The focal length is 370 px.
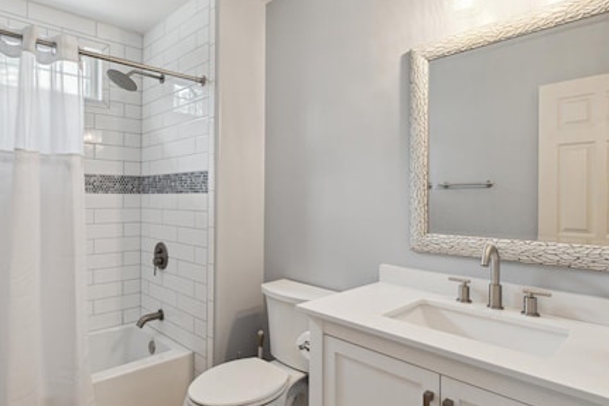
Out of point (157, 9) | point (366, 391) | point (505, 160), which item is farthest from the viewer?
point (157, 9)

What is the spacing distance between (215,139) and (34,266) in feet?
3.43

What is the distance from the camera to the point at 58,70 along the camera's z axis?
151 cm

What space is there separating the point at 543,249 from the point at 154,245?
2112 millimetres

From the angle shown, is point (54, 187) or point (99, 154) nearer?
point (54, 187)

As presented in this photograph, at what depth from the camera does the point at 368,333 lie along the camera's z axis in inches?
44.3

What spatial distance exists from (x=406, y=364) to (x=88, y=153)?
89.0 inches

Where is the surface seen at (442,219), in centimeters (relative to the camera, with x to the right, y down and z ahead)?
(53, 7, 154)

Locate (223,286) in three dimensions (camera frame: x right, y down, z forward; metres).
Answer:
(-0.45, 0.46, 2.00)

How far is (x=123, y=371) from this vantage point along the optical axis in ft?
5.99

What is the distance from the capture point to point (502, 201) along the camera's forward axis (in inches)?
55.8

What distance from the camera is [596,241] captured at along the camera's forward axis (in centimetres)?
124

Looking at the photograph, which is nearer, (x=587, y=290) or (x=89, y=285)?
(x=587, y=290)

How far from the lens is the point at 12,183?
139 cm

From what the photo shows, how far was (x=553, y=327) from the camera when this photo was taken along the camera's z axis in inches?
46.3

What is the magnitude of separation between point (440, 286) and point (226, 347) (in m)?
1.18

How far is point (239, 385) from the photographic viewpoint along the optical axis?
153cm

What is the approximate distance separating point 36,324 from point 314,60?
70.1 inches

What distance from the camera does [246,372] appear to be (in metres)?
1.63

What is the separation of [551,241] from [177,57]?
213 centimetres

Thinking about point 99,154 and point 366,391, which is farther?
point 99,154

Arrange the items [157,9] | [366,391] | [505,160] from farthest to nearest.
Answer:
1. [157,9]
2. [505,160]
3. [366,391]

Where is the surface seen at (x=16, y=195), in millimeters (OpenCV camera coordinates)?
(-1168, -28, 1370)
